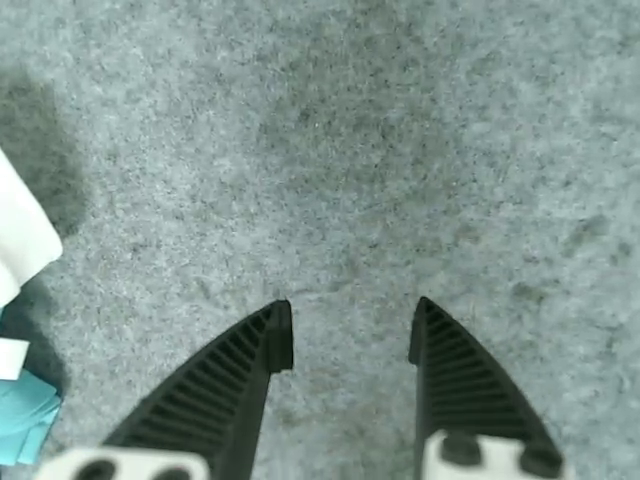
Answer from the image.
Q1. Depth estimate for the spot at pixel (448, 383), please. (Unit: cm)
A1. 9.4 cm

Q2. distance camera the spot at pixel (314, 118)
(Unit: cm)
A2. 15.9 cm

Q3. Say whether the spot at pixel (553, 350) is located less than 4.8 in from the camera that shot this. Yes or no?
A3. no

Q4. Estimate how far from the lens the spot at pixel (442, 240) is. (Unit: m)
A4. 0.168 m

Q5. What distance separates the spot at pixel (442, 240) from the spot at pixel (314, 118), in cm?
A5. 6.5 cm

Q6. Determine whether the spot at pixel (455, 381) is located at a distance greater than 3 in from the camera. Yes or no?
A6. yes

